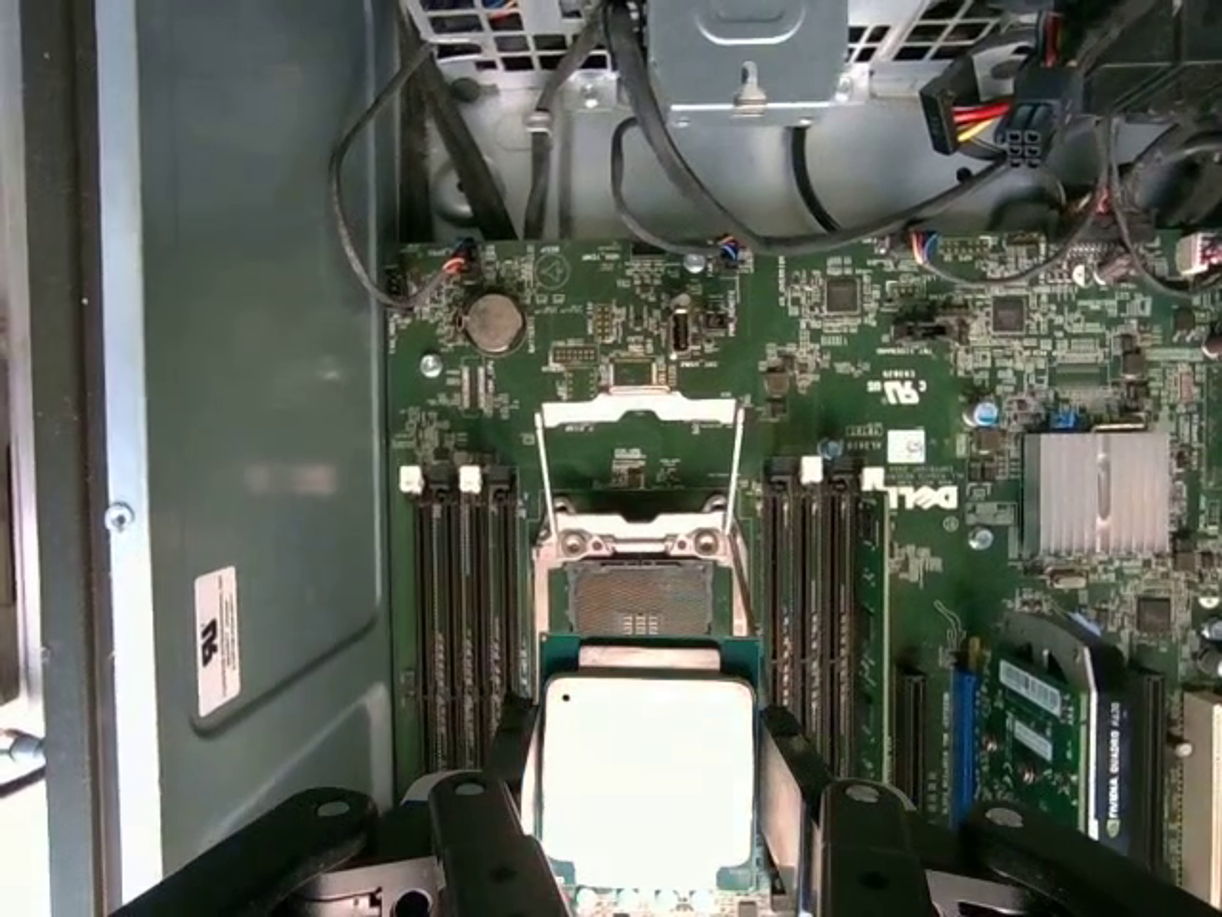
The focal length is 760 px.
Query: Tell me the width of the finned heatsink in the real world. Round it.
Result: Around 2 inches, I'd say.
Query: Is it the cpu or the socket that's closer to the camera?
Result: The cpu is closer to the camera.
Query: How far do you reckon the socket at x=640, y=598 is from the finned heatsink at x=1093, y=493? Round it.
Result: Roughly 6 inches.
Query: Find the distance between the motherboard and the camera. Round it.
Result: Close to 11 inches.
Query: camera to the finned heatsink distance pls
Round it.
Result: 10 inches.
